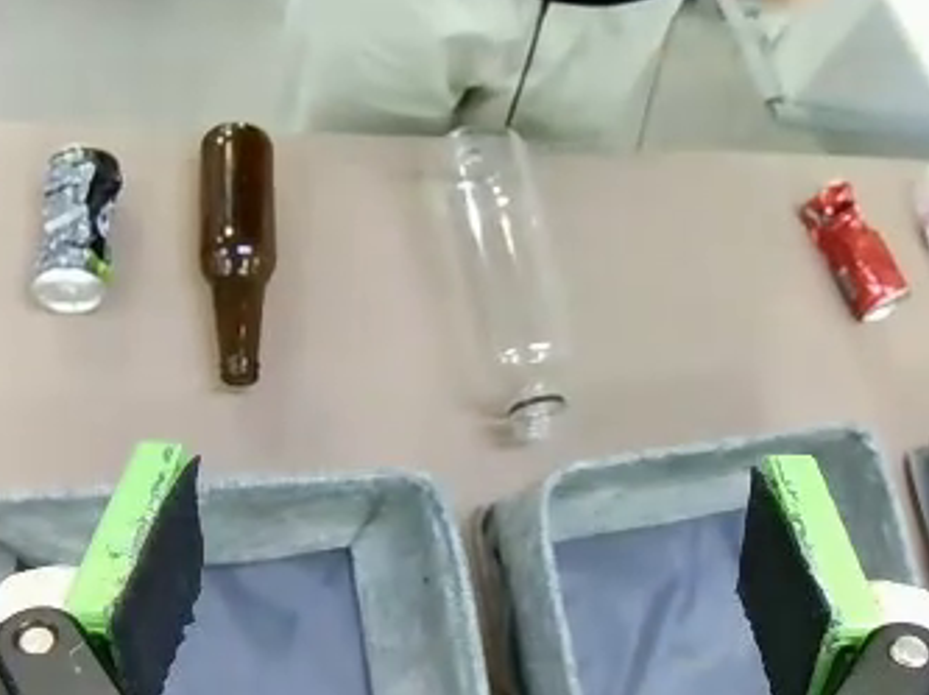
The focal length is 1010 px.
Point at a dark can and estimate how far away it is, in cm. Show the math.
Pixel: (73, 266)
Edge pixels: (67, 314), (87, 147)
Size in the image = sqrt((87 - 67)^2 + (314 - 147)^2) = 168 px
Actual size: about 11.5 cm
Depth = focal length * actual size / size in the image = 1010 * 11.5 / 168 = 69.1 cm
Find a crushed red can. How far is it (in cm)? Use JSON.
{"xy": [866, 272], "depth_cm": 84.3}
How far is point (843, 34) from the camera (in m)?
2.18
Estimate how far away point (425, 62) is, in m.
0.94
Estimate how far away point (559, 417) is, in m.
0.73
